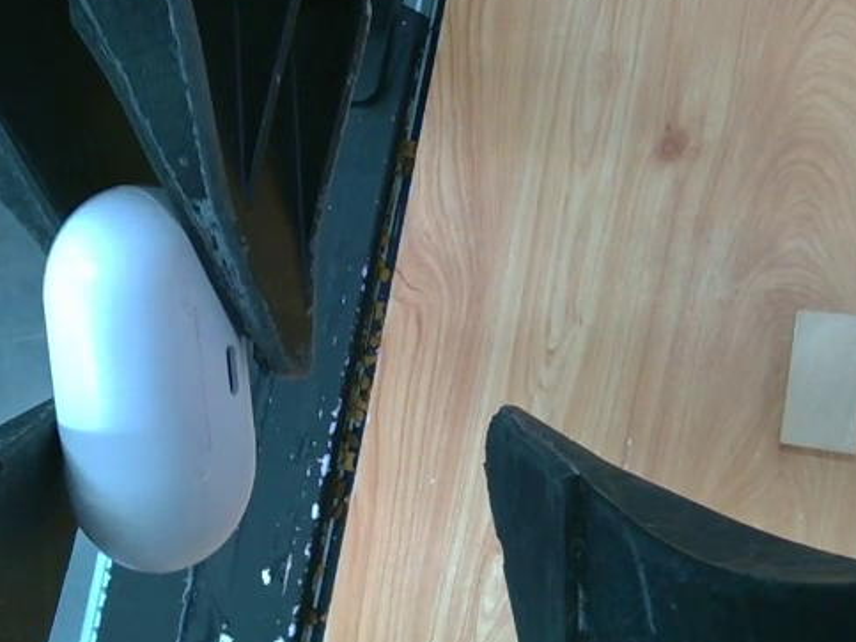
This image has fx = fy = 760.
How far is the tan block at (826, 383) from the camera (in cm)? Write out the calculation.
True size ≈ 5.0 cm
Opposite edges: (818, 450), (836, 313)
Size in the image = √((836 − 818)² + (450 − 313)²) = 138 px
Distance from the camera = focal length × true size / size in the image = 760 × 5.0 / 138 = 27.5 cm
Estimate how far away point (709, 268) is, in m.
0.31
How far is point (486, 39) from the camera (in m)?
0.37
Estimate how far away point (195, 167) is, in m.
0.12
